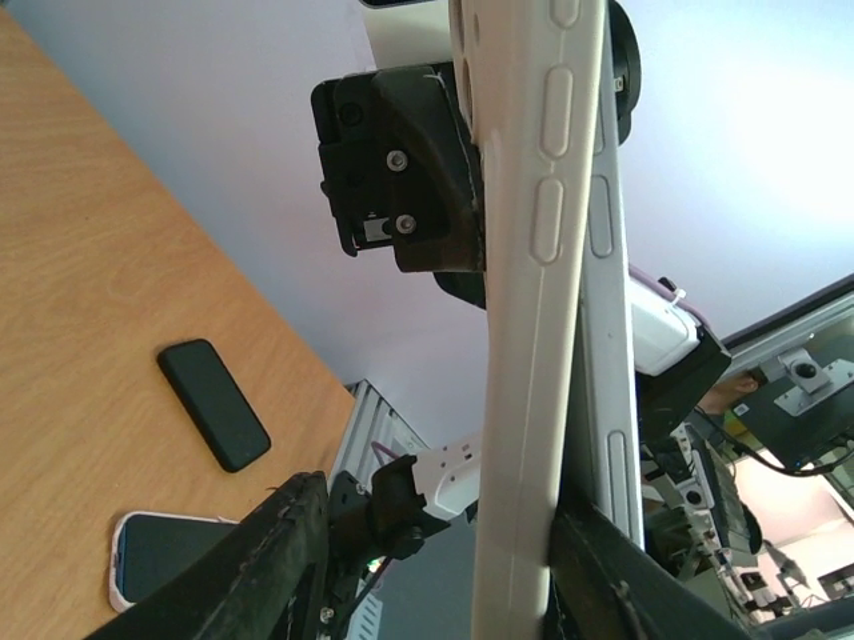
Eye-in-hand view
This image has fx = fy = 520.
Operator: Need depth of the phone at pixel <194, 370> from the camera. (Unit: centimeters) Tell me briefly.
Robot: Measured from the camera, the phone at pixel <194, 370> is 56 cm away.
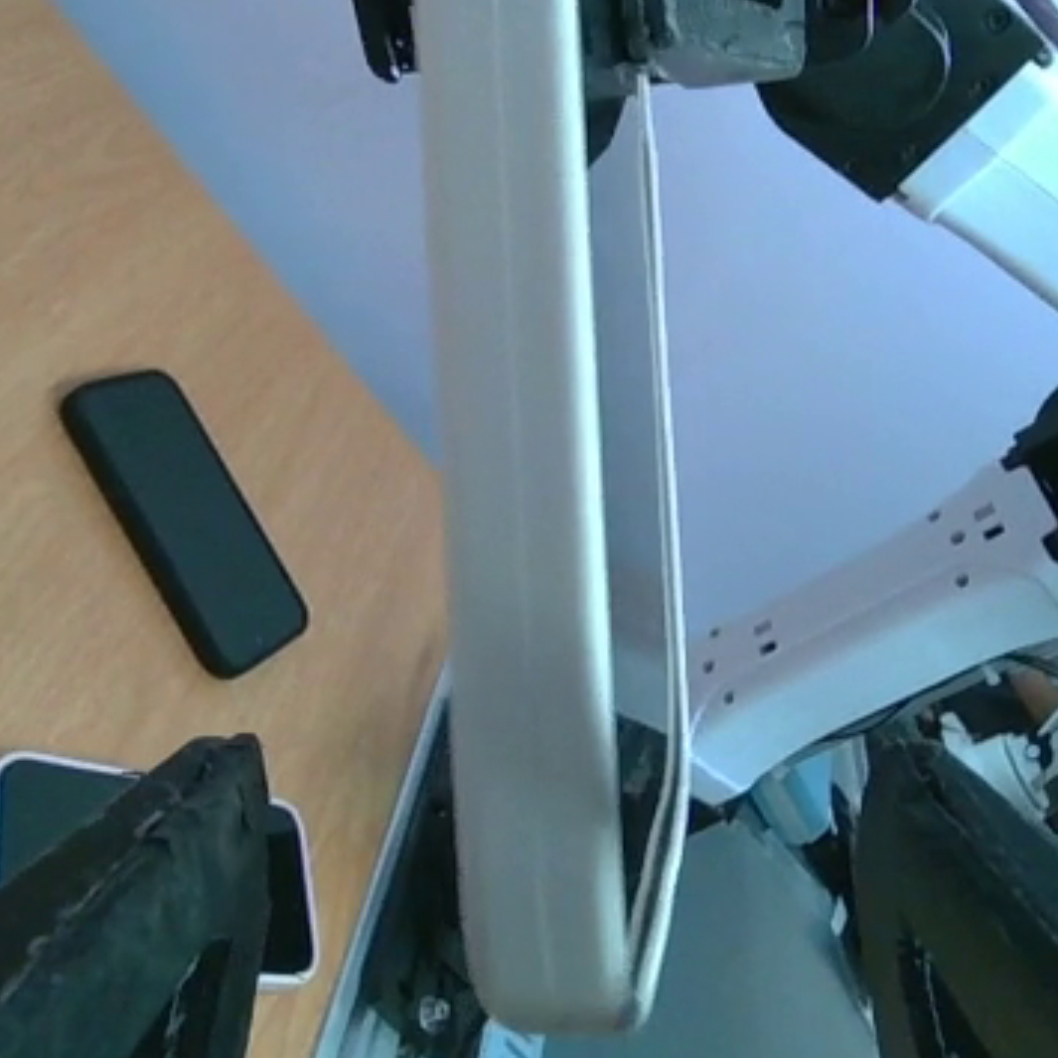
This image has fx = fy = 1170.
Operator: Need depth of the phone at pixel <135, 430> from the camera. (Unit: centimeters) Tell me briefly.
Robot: Measured from the camera, the phone at pixel <135, 430> is 54 cm away.
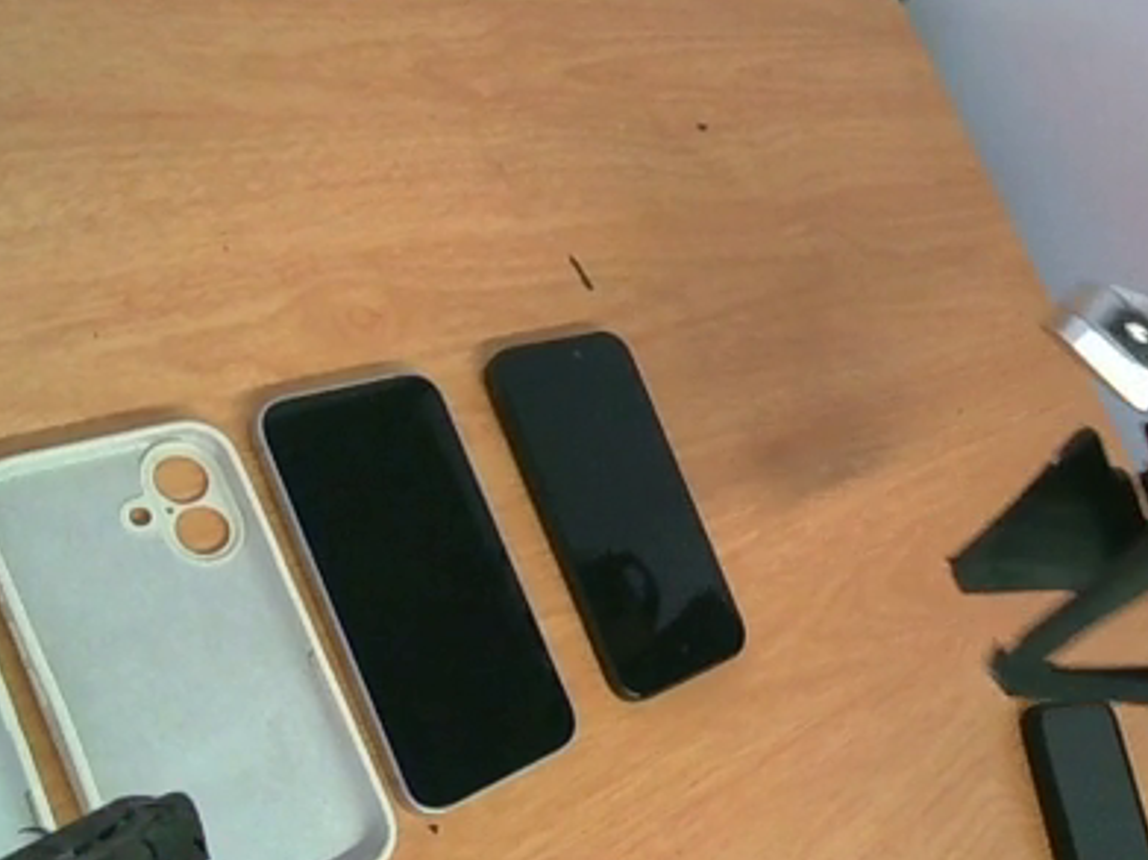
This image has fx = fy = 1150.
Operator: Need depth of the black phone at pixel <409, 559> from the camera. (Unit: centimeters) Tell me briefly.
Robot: Measured from the camera, the black phone at pixel <409, 559> is 39 cm away.
